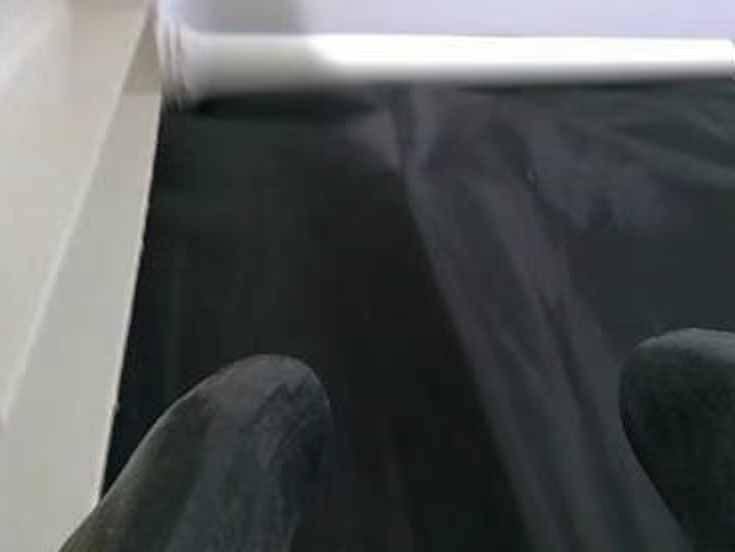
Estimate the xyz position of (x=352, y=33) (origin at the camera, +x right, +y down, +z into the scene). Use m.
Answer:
(-0.010, -0.172, 0.576)

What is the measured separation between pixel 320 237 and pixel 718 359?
245mm

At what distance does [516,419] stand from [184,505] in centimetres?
16.1

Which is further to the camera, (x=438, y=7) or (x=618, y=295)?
(x=438, y=7)

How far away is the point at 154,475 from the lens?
70 millimetres

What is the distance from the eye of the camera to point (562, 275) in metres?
0.29

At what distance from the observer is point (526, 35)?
0.58 m

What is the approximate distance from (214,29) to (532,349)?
16.21 inches

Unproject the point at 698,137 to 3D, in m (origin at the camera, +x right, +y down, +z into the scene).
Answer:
(0.190, -0.080, 0.456)

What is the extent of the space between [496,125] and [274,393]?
15.87 inches

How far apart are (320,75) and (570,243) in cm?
27.6

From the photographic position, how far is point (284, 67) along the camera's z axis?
0.54 metres

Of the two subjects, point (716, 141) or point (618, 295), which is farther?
point (716, 141)

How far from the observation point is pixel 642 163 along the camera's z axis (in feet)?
1.36

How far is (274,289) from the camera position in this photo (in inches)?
11.14

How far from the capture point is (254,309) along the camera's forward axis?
0.27 metres

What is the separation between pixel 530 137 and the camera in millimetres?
451

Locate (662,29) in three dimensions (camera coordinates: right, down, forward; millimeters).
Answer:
(216, -181, 584)

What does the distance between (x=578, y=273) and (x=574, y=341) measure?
2.01 inches

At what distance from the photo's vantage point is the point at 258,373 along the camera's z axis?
89mm
